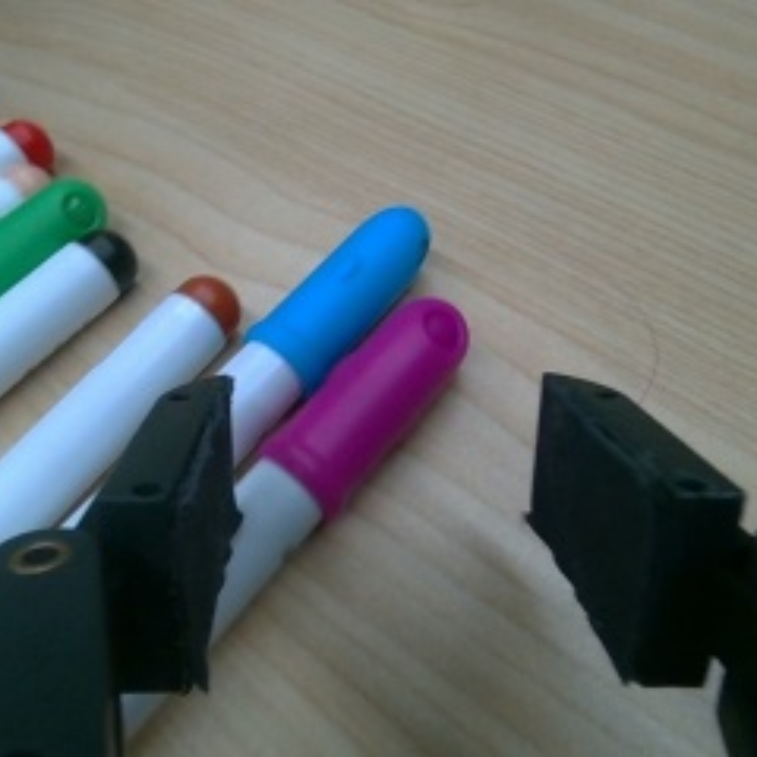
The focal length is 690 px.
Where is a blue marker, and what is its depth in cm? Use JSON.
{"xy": [329, 298], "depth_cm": 13.3}
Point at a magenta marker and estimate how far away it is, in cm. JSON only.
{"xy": [354, 417], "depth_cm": 11.9}
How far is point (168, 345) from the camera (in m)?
0.131
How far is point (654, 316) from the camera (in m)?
0.145
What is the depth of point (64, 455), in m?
0.118
